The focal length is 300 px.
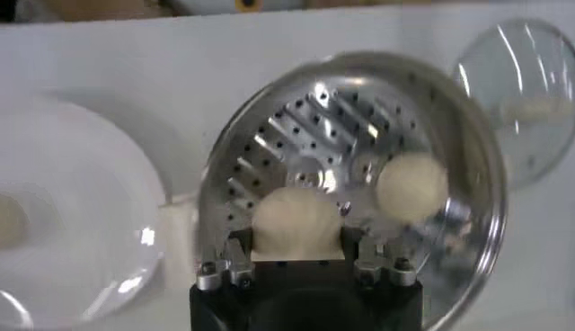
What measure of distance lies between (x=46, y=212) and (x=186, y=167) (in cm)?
19.9

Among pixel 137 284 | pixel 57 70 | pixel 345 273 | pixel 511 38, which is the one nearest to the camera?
pixel 345 273

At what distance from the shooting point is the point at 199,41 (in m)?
0.411

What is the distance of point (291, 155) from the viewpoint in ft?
1.024

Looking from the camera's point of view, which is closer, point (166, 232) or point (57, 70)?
point (166, 232)

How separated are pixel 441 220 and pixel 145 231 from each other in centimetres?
40.4

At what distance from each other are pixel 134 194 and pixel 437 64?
1.692 feet

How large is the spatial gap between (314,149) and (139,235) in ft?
0.974

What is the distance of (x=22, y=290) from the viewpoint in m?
0.417

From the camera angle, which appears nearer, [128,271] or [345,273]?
[345,273]

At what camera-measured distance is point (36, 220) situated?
40.8 cm

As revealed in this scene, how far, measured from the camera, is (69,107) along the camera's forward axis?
372mm

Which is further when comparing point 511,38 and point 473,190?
point 511,38

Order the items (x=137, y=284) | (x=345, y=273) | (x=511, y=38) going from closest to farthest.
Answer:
1. (x=345, y=273)
2. (x=137, y=284)
3. (x=511, y=38)

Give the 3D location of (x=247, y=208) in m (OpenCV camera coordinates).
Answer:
(-0.044, 0.039, 0.313)

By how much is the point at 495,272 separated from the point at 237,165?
1.924 ft

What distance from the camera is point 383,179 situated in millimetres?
325

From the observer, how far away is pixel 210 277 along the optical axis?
14.2 cm

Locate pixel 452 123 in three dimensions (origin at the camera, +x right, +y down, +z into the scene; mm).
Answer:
(168, -49, 304)

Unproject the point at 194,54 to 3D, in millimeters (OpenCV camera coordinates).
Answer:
(-133, -163, 413)

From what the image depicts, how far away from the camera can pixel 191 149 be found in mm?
435

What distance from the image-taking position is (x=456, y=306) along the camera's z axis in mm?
296

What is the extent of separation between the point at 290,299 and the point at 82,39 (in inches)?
17.18
